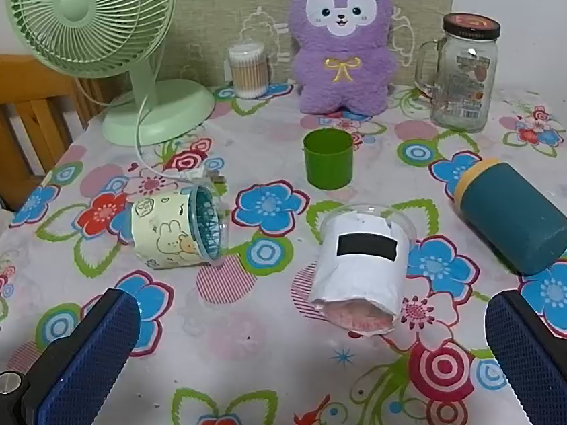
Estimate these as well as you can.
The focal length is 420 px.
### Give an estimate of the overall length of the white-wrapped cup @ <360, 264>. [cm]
9.1

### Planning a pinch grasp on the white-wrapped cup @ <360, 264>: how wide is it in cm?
6.4

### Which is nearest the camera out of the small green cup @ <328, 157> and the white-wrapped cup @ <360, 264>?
white-wrapped cup

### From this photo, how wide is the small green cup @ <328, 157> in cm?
4.9

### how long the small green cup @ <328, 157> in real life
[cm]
6.9

